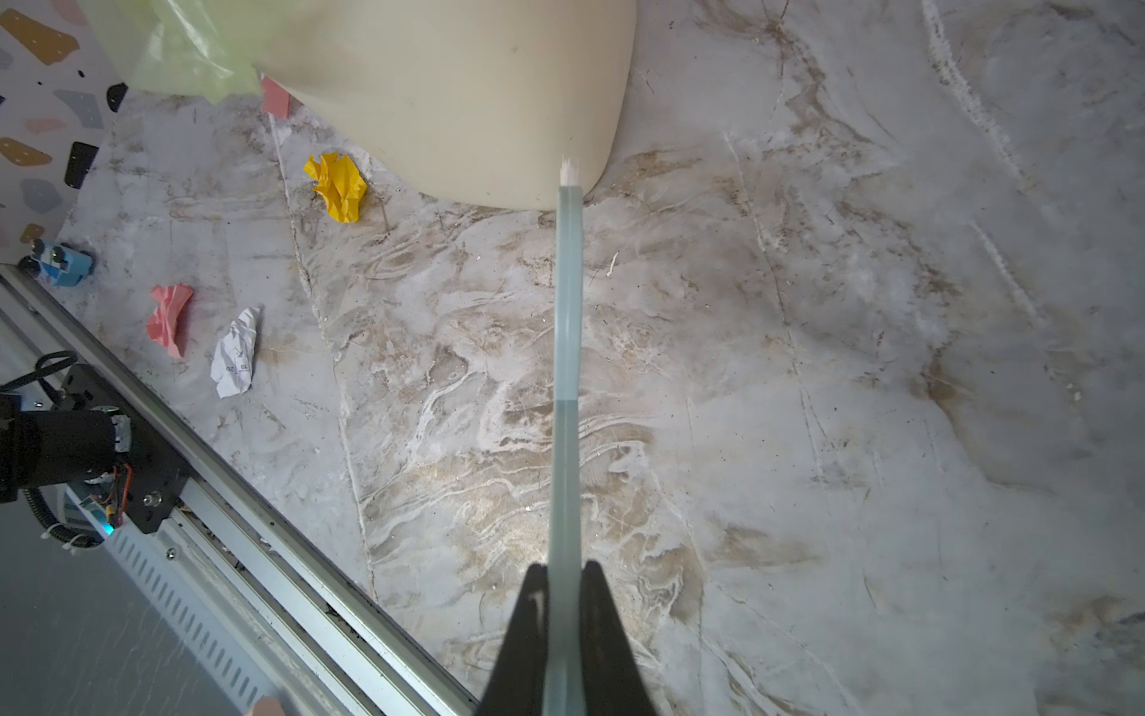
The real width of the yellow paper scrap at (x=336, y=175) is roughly 4 cm.
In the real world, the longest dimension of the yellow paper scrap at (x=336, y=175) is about 6 cm.
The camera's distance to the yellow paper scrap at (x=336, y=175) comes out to 36 cm.
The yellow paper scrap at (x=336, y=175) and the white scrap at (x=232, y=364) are 20 cm apart.
